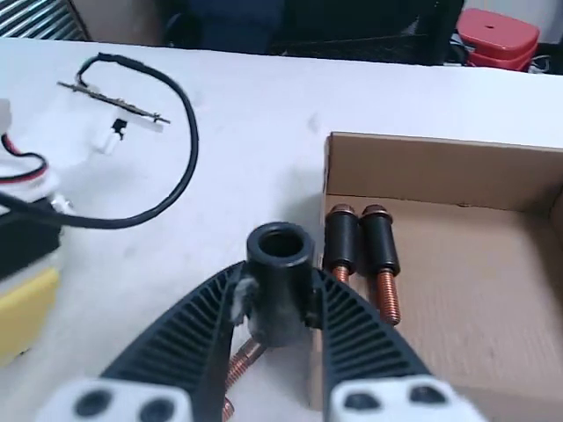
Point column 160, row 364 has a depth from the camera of 8.7 centimetres.
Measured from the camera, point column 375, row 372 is 8.5 centimetres away.
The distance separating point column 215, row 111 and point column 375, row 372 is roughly 30.6 centimetres.
